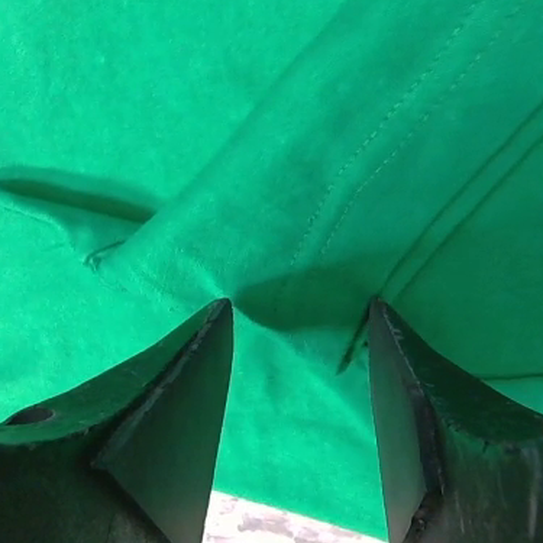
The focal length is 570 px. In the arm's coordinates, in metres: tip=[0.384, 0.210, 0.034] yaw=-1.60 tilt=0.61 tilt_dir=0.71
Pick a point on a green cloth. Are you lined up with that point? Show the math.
Green cloth: pixel (485, 113)
Going straight down, the gripper lands at: (317, 295)
Error right in the picture ≈ 0.039 m
Error up in the picture ≈ 0.053 m
Picture right, in the arm's axes = (cos(yaw), sin(yaw)) = (cos(-1.60), sin(-1.60)) = (-0.029, -1.000)
Picture up, in the arm's axes = (-sin(yaw), cos(yaw)) = (1.000, -0.029)
Move = error right · picture right + error up · picture up = 0.039 · (-0.029, -1.000) + 0.053 · (1.000, -0.029) = (0.052, -0.041) m
New position = tip + move = (0.384, 0.210) + (0.052, -0.041) = (0.436, 0.169) m
Distance to move = √(0.052² + (-0.041)²) = 0.066 m
Lined up (within 0.02 m)? 0.066 ≥ 0.02, so no
